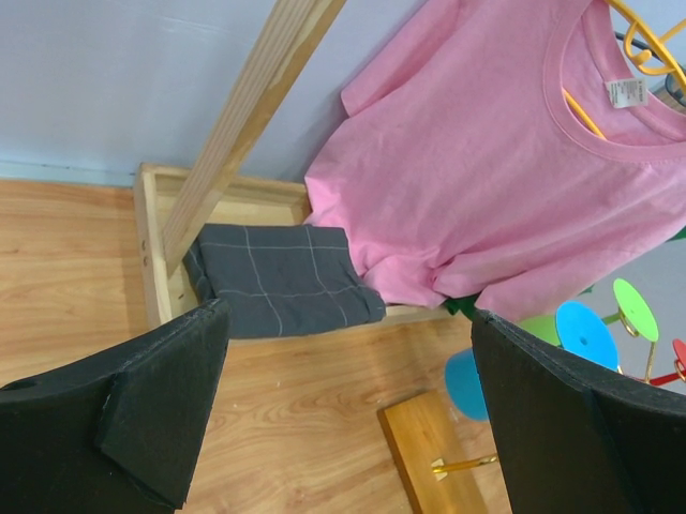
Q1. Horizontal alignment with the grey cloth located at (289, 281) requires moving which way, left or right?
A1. Left

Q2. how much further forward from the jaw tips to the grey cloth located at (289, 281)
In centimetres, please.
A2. Approximately 26.5 centimetres

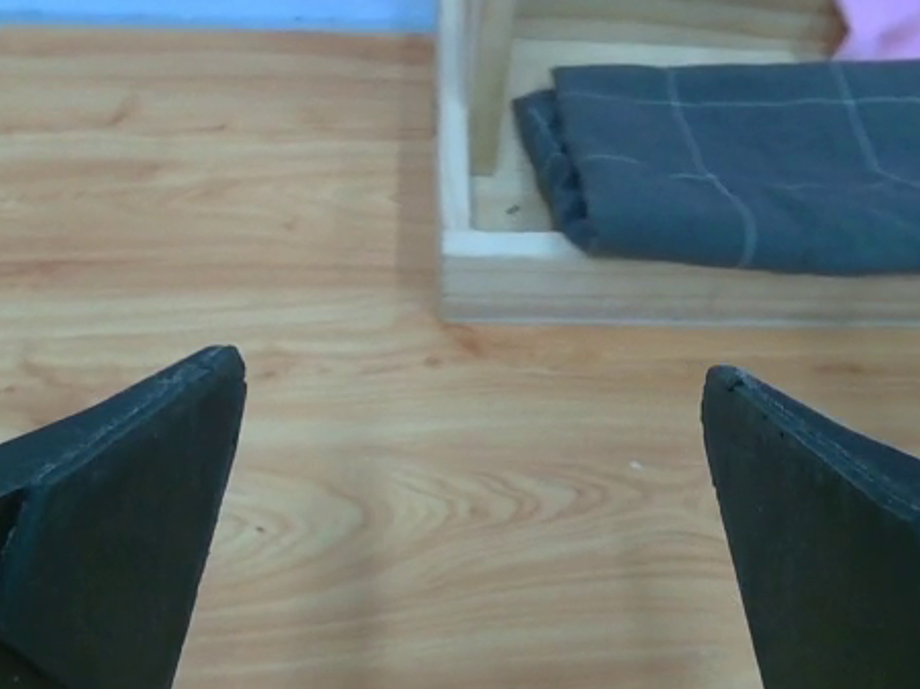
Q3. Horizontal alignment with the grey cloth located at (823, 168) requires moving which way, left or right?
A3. Right

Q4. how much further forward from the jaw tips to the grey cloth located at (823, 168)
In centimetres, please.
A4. Approximately 22.2 centimetres

